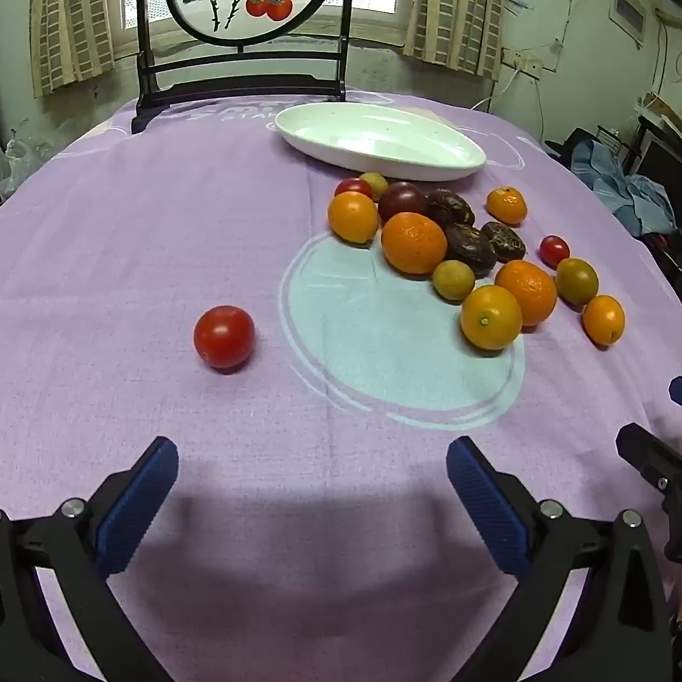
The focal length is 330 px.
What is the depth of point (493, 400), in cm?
15.7
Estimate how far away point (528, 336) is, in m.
0.187
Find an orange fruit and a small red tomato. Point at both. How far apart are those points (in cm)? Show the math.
Orange fruit: at (414, 240), depth ~ 19.3 cm
Small red tomato: at (225, 329), depth ~ 14.7 cm
Offset across the image ~ 11.8 cm
Depth offset = 19.3 - 14.7 = 4.6 cm
Distance = sqrt(offset across the image**2 + depth offset**2) = sqrt(11.8**2 + 4.6**2) = 12.7 cm
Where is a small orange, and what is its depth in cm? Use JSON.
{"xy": [505, 203], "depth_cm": 26.0}
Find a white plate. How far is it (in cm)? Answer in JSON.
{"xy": [393, 143], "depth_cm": 36.9}
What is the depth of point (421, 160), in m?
0.337
